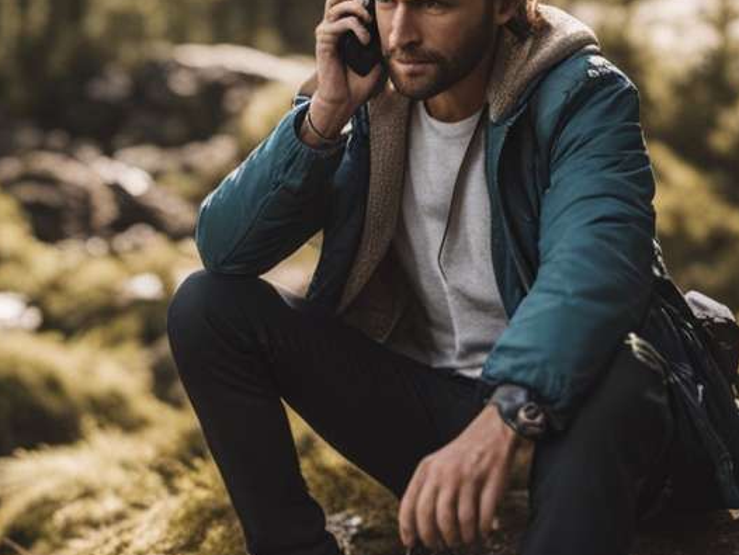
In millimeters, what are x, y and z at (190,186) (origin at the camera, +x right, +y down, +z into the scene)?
(-1848, -942, 11991)

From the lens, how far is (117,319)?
9405mm

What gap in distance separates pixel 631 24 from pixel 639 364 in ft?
31.4

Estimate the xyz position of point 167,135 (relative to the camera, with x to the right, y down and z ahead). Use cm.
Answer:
(-236, -166, 1355)

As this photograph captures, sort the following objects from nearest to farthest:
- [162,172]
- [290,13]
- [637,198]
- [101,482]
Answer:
1. [637,198]
2. [101,482]
3. [162,172]
4. [290,13]

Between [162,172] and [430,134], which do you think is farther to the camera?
[162,172]

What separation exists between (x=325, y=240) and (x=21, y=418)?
4908 mm

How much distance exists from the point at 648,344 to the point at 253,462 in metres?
1.19

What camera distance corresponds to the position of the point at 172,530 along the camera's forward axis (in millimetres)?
4802

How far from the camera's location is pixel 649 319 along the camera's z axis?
3295 mm

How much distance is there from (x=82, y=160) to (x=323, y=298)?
965cm

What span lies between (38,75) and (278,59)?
3122mm

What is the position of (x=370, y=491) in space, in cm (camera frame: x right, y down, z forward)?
(0, 84, 468)

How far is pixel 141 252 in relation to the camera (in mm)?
10532

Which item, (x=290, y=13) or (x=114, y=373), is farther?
(x=290, y=13)

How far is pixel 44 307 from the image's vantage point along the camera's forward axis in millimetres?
9795

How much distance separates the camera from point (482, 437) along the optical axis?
111 inches

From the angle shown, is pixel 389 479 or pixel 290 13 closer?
pixel 389 479

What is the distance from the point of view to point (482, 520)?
9.24ft

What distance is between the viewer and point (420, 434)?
360 cm

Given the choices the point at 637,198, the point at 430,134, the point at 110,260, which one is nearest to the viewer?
the point at 637,198

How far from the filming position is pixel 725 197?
9.95 meters

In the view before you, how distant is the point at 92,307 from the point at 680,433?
23.4 feet
